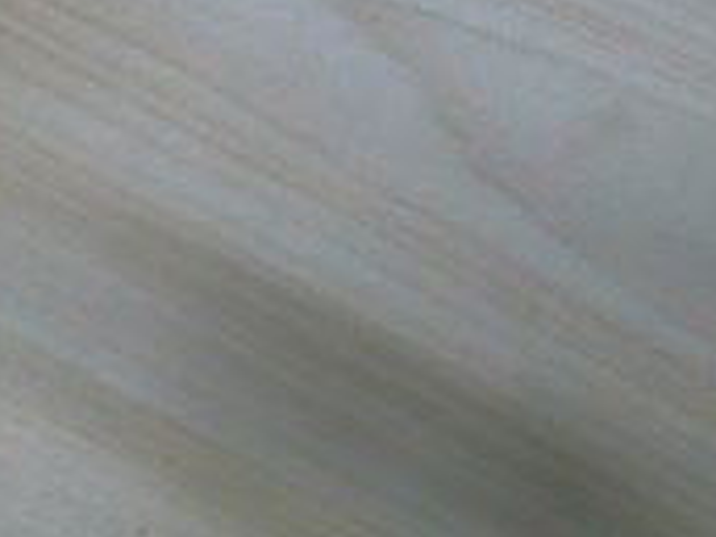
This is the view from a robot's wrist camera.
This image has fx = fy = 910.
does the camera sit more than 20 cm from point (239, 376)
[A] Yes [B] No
[B]
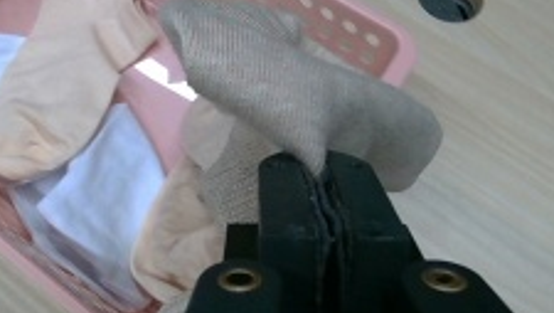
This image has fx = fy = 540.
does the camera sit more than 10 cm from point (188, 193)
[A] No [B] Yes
[B]
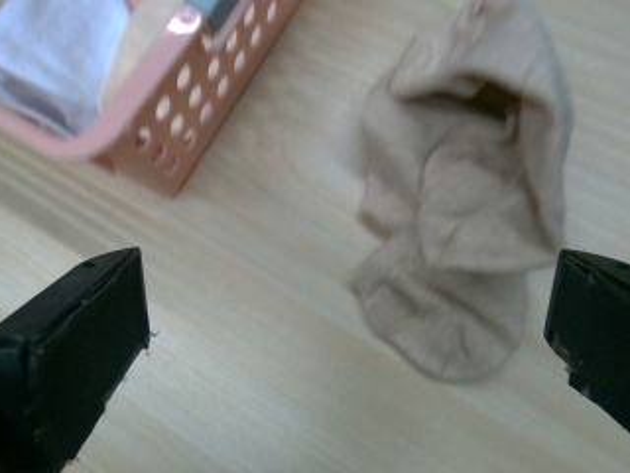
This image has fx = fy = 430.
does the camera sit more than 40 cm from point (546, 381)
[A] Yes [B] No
[B]
